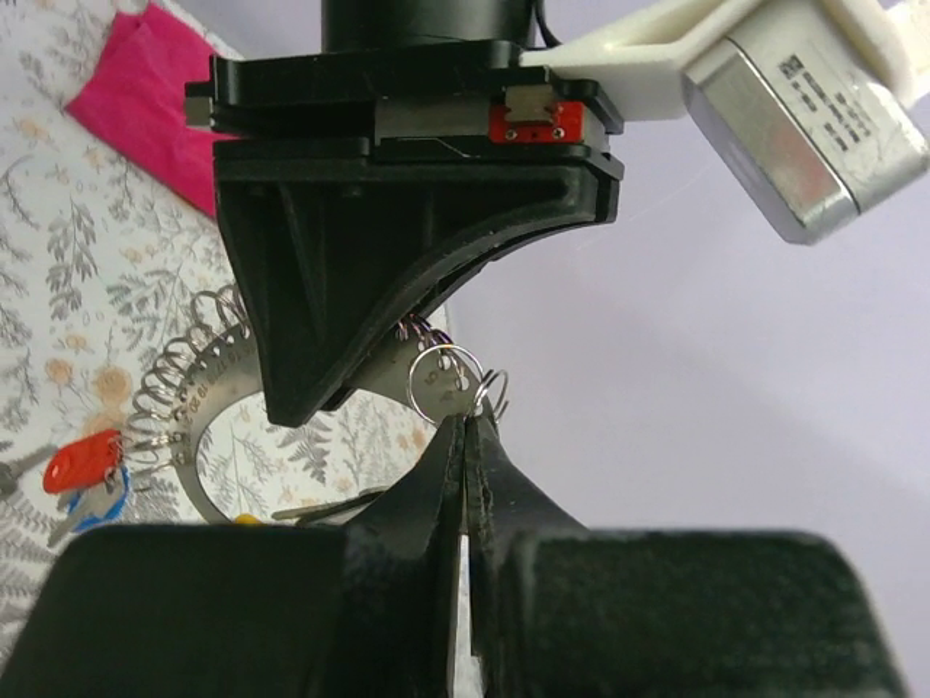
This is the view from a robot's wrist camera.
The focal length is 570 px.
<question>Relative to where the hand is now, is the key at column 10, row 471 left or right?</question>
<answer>That's left.</answer>
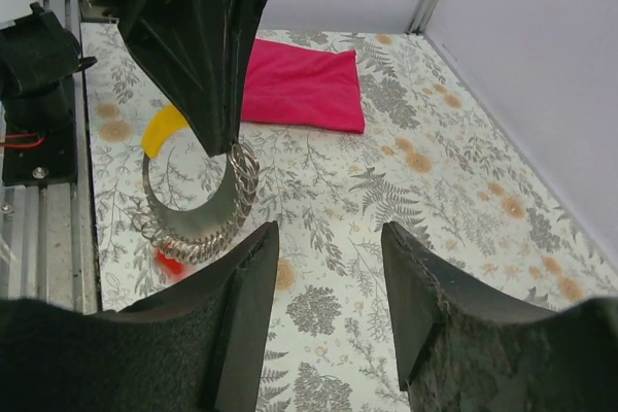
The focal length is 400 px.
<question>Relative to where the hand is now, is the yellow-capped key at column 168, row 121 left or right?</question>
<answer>That's left.</answer>
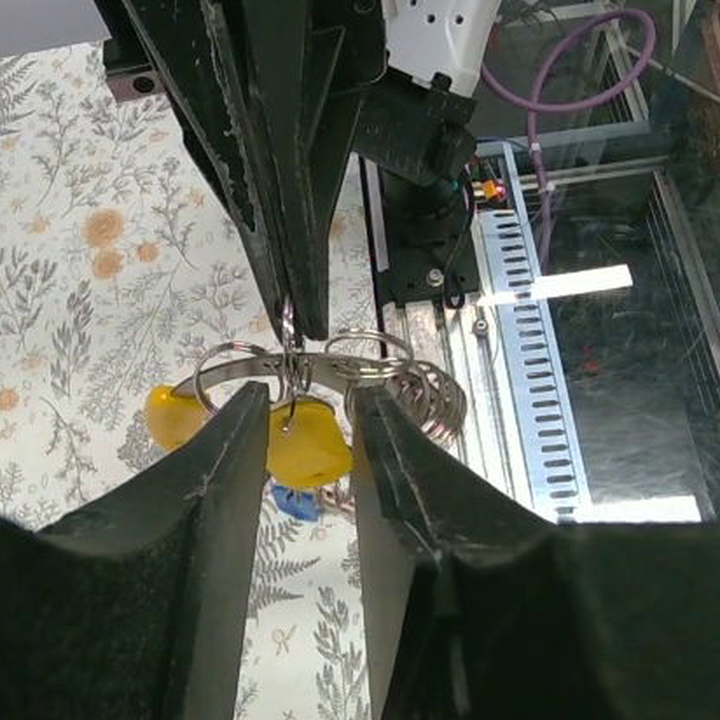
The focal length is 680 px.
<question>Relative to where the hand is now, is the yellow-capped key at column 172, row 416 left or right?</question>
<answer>That's left.</answer>
